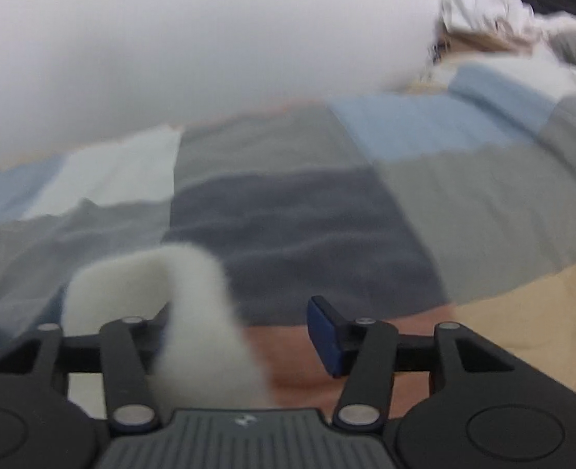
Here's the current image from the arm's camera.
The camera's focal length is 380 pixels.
<question>Report the depth difference of the patchwork bed cover at <293, 214> with respect to point <263, 298>. Answer in cm. Reply in plain English.</question>
<answer>The front-to-back separation from point <263, 298> back to the patchwork bed cover at <293, 214> is 5.6 cm.</answer>
<question>Report the depth difference of point <530, 62> with respect to the patchwork quilt at <422, 182>. Answer in cm. Reply in plain English.</question>
<answer>The front-to-back separation from the patchwork quilt at <422, 182> back to point <530, 62> is 8.0 cm.</answer>
<question>Estimate the distance that separates point <108, 96> and the patchwork quilt at <422, 182>. Answer in cm. Reply in plain English.</question>
<answer>Going straight from point <108, 96> to the patchwork quilt at <422, 182> covers 89.4 cm.</answer>
<question>dist the patchwork bed cover at <293, 214> to point <221, 231>? Answer in cm. Reply in plain English.</question>
<answer>The distance from the patchwork bed cover at <293, 214> to point <221, 231> is 5.6 cm.</answer>
<question>Between point <399, 60> and point <530, 62>, what's the distance? Answer in cm. Reply in plain English.</question>
<answer>The Euclidean distance from point <399, 60> to point <530, 62> measures 58.5 cm.</answer>
<question>How far away from the viewer does point <108, 96> sit? Answer in cm. Reply in plain English.</question>
<answer>From the lens, point <108, 96> is about 90.0 cm away.</answer>
<question>What depth would a depth sensor at the camera report for point <221, 231>? Answer in cm. Reply in plain English.</question>
<answer>From the lens, point <221, 231> is about 29.1 cm away.</answer>
